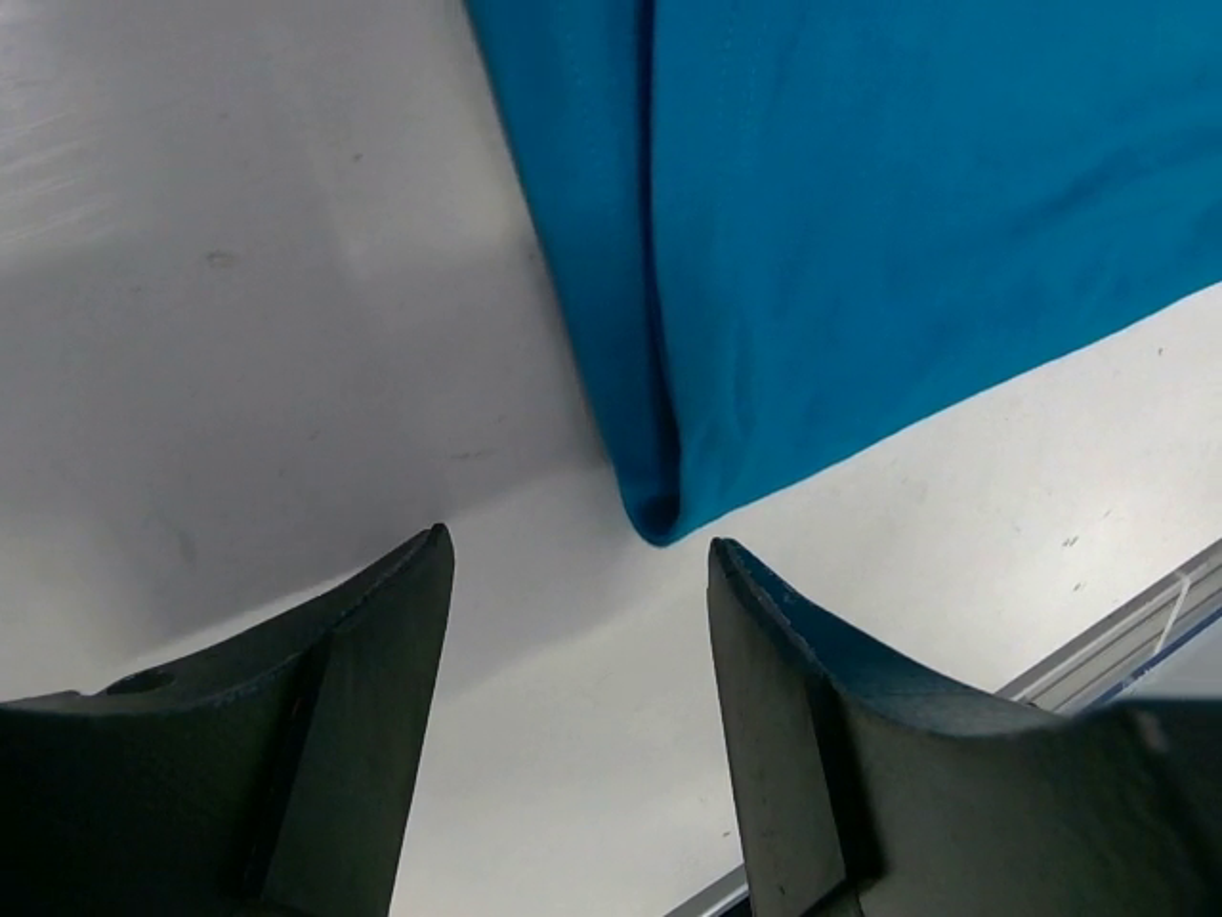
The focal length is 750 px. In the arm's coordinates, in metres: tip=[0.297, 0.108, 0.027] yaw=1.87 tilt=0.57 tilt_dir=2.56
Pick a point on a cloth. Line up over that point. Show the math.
Cloth: pixel (825, 218)
Spot straight below the gripper: (537, 495)
Offset right in the picture ≈ 0.069 m
Offset up in the picture ≈ 0.055 m
Picture right, in the arm's axes = (cos(yaw), sin(yaw)) = (cos(1.87), sin(1.87)) = (-0.295, 0.956)
Picture up, in the arm's axes = (-sin(yaw), cos(yaw)) = (-0.956, -0.295)
Move = offset right × picture right + offset up × picture up = 0.069 × (-0.295, 0.956) + 0.055 × (-0.956, -0.295) = (-0.073, 0.050) m
New position = tip + move = (0.297, 0.108) + (-0.073, 0.050) = (0.224, 0.158) m
Length of the move = √((-0.073)² + 0.050²) = 0.088 m
Lined up before the move (within 0.02 m)? 0.088 ≥ 0.02, so no
